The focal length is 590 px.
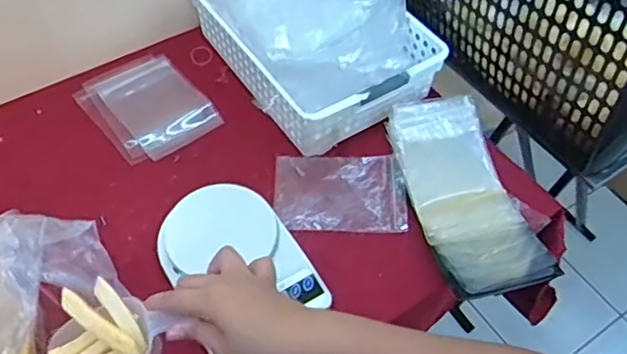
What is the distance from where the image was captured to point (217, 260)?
51.3cm

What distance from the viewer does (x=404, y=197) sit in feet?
2.220

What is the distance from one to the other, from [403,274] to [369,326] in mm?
163

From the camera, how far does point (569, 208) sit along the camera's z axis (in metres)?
1.654

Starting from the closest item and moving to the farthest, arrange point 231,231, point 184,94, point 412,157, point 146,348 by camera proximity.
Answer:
point 146,348 < point 231,231 < point 412,157 < point 184,94

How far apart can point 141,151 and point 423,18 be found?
40.4 cm

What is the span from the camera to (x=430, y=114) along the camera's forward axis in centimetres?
70.6

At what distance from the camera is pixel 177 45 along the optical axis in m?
0.830

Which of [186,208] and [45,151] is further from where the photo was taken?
[45,151]

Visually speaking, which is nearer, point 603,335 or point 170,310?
point 170,310

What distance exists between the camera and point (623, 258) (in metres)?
1.677

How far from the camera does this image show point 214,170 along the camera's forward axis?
2.354 ft

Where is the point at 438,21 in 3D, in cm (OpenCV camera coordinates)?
(16.0, -19.8, 76.0)

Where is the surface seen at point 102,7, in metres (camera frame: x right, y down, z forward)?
(-0.281, -0.226, 0.791)

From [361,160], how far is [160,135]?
0.249 m

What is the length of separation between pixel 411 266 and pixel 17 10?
0.582m

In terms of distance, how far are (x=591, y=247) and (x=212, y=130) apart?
52.11 inches

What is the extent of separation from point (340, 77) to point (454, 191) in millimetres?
184

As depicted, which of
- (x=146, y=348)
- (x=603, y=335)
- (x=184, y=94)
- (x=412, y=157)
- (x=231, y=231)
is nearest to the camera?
(x=146, y=348)

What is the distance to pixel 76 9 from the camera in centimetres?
78.0

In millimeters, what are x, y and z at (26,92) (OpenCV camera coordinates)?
(-375, -111, 778)

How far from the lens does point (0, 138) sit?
732 millimetres

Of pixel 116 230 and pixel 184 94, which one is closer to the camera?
pixel 116 230
